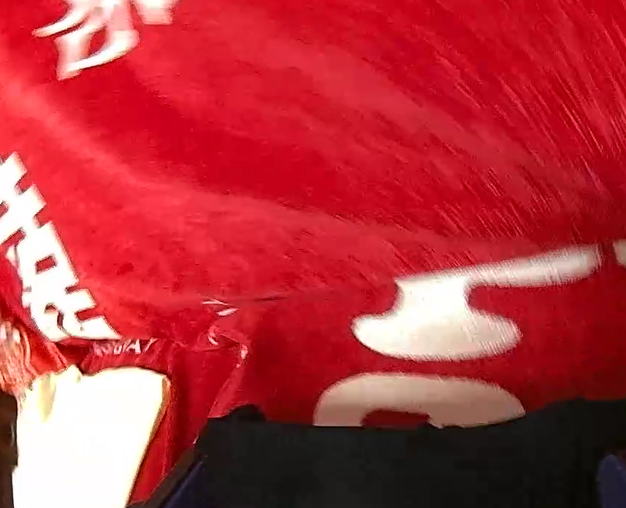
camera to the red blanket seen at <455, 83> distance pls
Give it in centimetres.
Approx. 15.1 centimetres

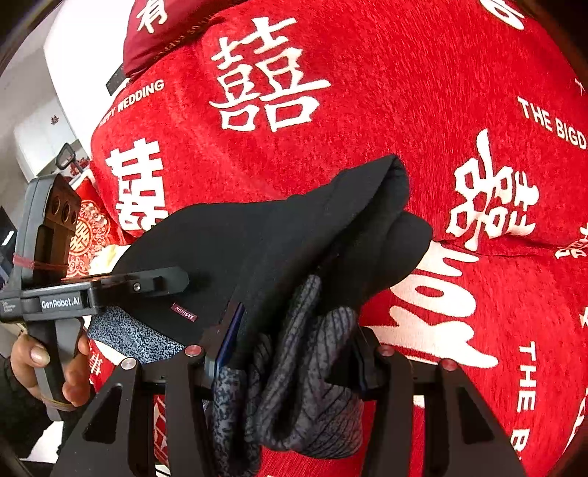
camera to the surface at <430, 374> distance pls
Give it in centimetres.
Approx. 6.6 centimetres

